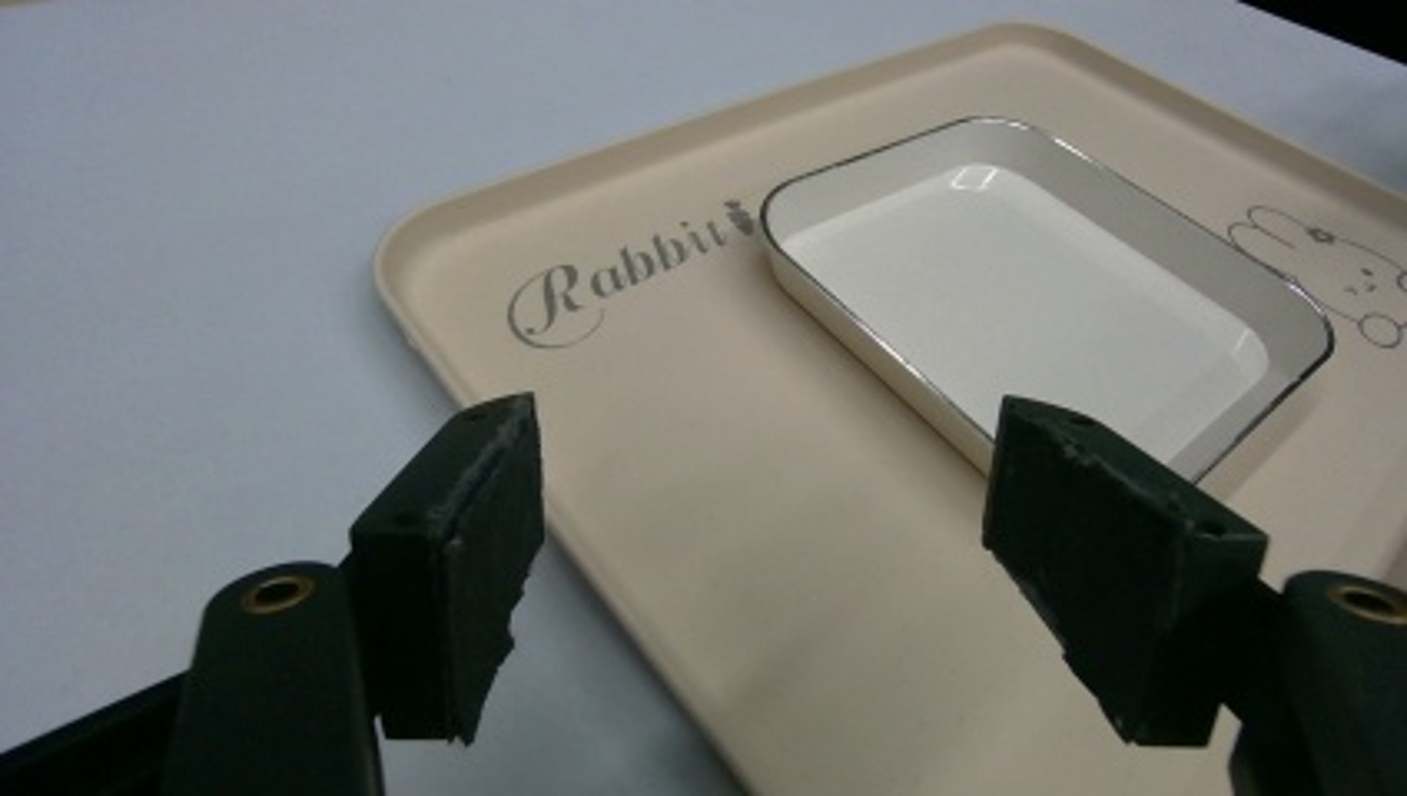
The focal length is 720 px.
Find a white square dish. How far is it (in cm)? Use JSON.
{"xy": [990, 263], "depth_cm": 26.4}
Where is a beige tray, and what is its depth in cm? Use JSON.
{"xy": [764, 502], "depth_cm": 18.9}
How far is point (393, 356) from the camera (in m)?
0.21
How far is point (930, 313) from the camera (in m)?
0.24
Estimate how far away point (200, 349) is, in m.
0.20
